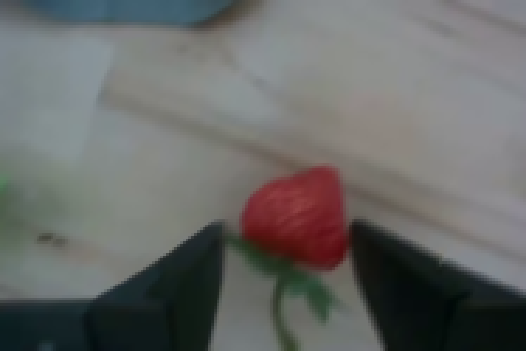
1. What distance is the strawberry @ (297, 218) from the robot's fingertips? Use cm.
1.4 cm from the fingertips.
